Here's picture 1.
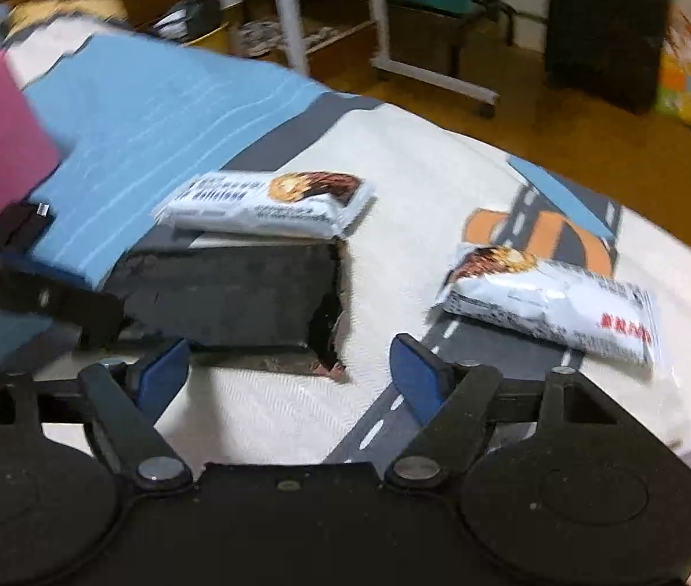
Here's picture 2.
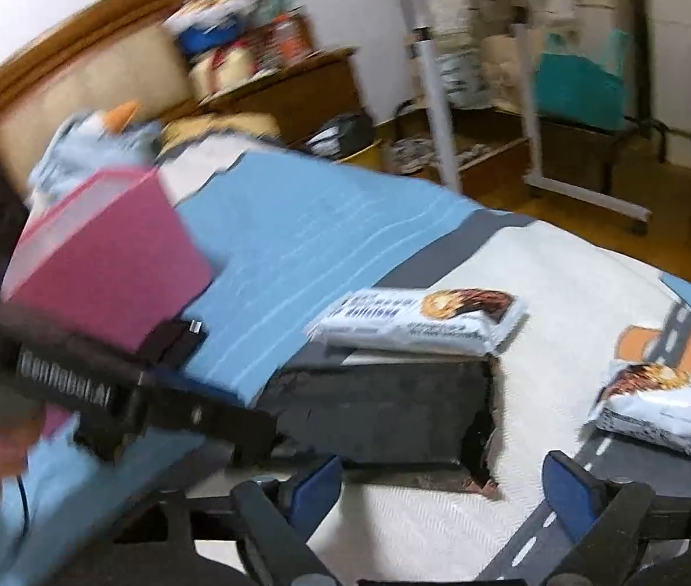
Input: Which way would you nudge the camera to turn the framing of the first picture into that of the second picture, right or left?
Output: left
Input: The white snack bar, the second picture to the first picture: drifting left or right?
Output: left
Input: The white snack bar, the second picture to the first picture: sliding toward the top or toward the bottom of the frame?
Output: toward the top
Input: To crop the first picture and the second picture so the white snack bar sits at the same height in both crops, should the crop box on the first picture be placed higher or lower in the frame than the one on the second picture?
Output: higher
